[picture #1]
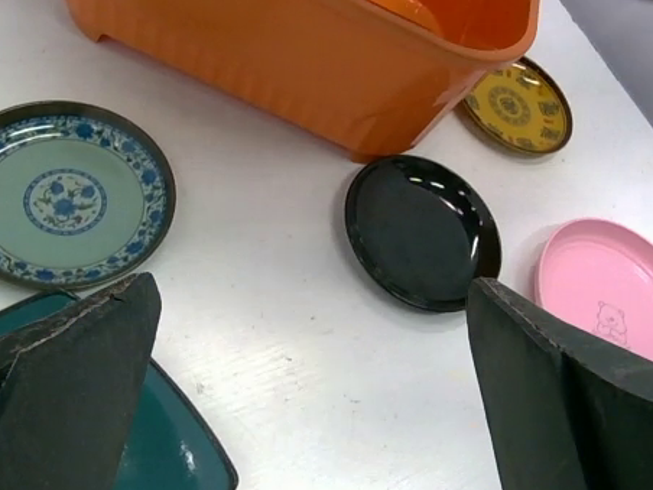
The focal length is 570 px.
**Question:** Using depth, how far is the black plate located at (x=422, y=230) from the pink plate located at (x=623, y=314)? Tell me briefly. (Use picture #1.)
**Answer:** It's about 225 mm.

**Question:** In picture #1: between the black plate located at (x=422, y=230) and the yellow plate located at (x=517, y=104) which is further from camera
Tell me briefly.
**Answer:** I'd go with the yellow plate.

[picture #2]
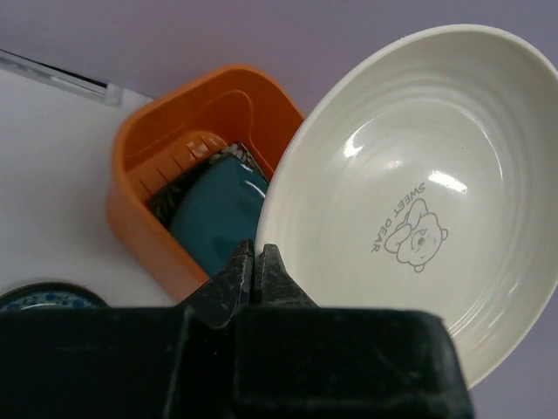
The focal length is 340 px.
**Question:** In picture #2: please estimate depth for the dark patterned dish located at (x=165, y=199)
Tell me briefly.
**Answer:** Close to 439 mm.

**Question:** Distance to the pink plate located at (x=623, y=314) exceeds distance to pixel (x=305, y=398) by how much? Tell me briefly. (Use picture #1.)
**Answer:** Estimated 146 mm.

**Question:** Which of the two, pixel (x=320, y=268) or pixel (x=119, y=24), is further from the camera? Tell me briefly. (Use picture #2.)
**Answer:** Pixel (x=119, y=24) is further away.

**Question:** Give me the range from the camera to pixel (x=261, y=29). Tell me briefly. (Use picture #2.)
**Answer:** I'd say 419 mm.

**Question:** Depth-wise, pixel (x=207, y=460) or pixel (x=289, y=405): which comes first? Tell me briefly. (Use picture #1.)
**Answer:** Pixel (x=207, y=460) is the nearer one.

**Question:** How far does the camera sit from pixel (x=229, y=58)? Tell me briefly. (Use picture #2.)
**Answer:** Roughly 464 mm from the viewpoint.

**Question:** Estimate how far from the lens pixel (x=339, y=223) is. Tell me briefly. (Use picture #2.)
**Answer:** About 170 mm.

